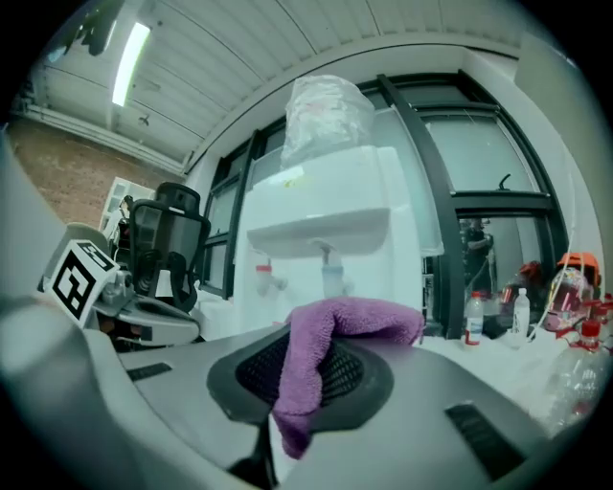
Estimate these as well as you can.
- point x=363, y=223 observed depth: 17 cm
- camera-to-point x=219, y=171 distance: 202 cm
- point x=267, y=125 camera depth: 156 cm
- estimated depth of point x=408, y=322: 7 cm
